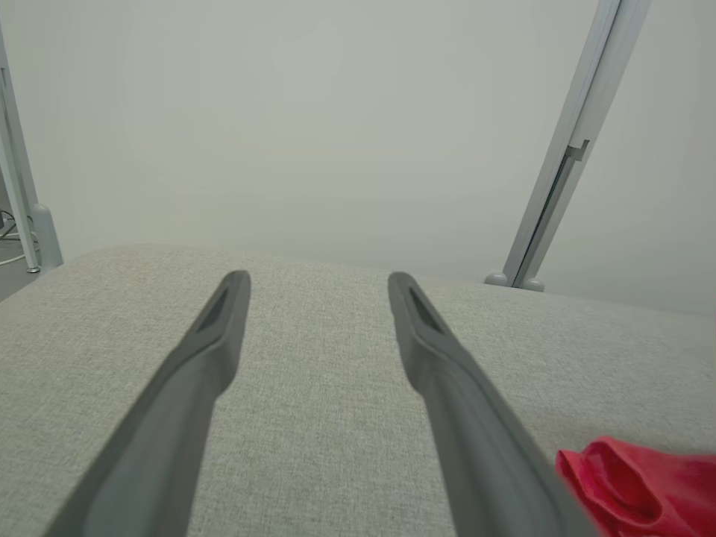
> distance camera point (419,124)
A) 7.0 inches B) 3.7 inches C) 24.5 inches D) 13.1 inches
C) 24.5 inches
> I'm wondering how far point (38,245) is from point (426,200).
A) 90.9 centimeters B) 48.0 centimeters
A) 90.9 centimeters
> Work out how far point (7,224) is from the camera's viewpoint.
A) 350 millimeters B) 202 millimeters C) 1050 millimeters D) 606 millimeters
C) 1050 millimeters
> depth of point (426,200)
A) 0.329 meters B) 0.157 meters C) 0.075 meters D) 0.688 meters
D) 0.688 meters
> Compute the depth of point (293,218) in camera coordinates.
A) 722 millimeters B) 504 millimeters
A) 722 millimeters
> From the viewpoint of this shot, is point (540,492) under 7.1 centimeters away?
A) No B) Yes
B) Yes
